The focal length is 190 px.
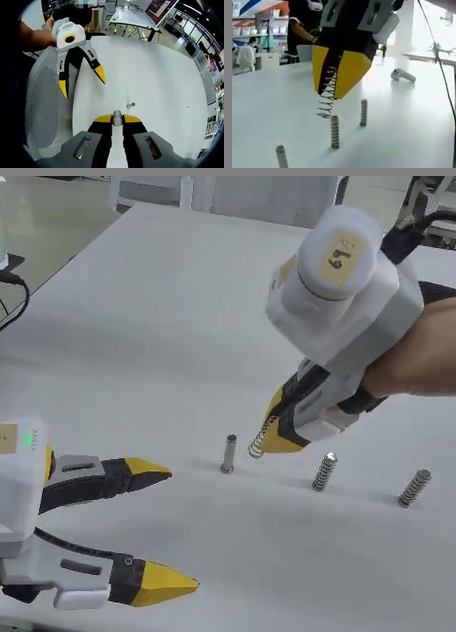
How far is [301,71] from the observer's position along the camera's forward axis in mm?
1106

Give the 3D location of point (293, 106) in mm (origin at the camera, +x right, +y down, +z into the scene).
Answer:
(-146, 61, 518)

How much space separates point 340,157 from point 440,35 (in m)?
4.433

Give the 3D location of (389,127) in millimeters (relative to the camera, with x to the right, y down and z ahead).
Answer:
(97, 93, 385)

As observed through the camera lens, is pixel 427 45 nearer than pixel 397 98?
No

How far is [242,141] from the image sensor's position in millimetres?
319

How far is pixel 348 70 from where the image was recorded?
0.165 meters

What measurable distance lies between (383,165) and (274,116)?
0.303 meters

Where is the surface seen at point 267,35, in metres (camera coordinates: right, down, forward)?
(-1.734, -1.108, 3.831)

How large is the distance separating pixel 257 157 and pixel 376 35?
26.4cm

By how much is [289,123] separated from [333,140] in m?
0.146

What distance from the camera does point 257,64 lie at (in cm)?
281.8

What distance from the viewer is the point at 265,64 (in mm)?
2891

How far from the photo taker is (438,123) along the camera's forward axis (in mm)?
393

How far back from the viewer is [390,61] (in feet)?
5.568

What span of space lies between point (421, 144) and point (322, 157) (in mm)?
182

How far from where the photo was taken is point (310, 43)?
1.496m

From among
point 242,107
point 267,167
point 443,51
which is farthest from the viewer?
point 443,51

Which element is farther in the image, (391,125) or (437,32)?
(437,32)

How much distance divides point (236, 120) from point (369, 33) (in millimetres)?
415

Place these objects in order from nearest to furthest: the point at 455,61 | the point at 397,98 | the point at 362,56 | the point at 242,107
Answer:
the point at 362,56
the point at 242,107
the point at 397,98
the point at 455,61

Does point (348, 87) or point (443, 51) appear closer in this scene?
point (348, 87)

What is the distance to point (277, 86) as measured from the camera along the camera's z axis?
74.6cm
